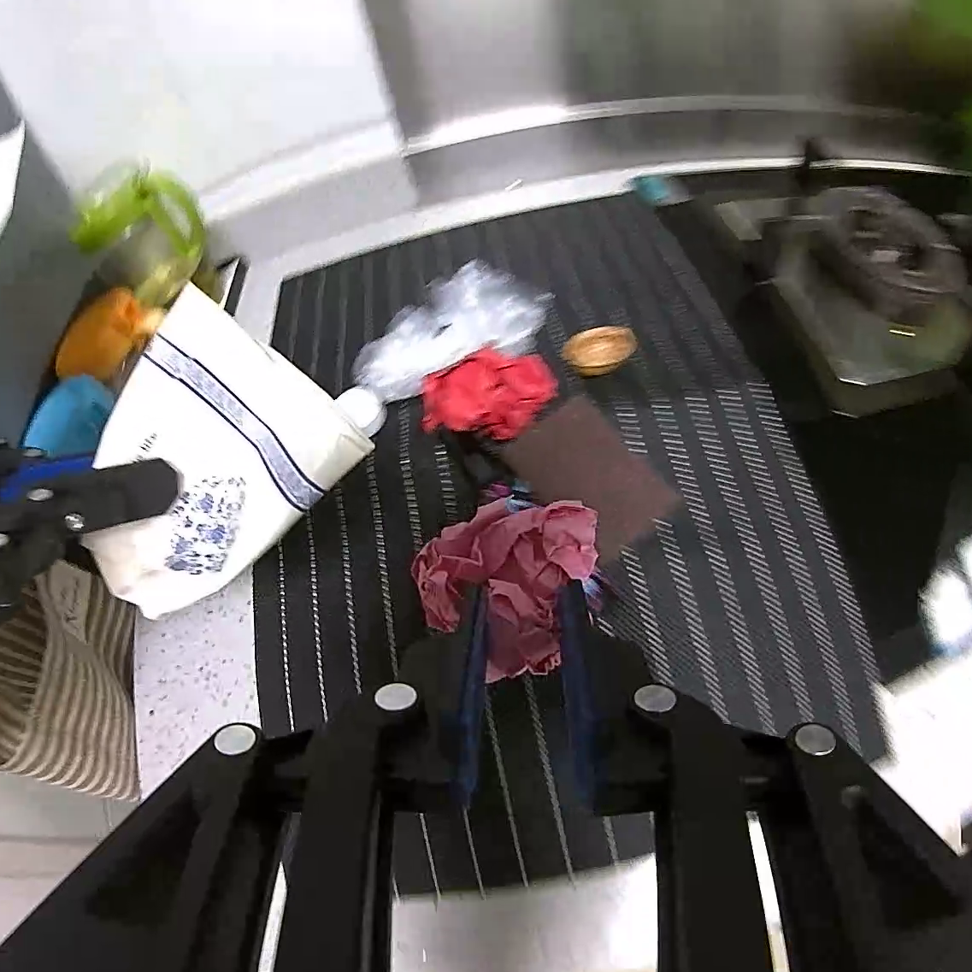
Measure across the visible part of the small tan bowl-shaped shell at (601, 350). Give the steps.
Physical span ≈ 4.4 cm
Endpoints: (562, 359), (637, 342)
Span in pixels = √((637 − 562)² + (359 − 342)²) = 77 px
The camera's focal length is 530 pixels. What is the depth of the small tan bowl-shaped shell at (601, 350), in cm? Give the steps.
Depth = focal length × physical span / span in pixels = 530 × 4.4 / 77 = 30.3 cm
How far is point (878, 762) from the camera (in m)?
0.178
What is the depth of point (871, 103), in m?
0.350
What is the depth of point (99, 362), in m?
0.265
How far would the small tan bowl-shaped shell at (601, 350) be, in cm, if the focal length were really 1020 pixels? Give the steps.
Depth = focal length × physical span / span in pixels = 1020 × 4.4 / 77 = 58.3 cm
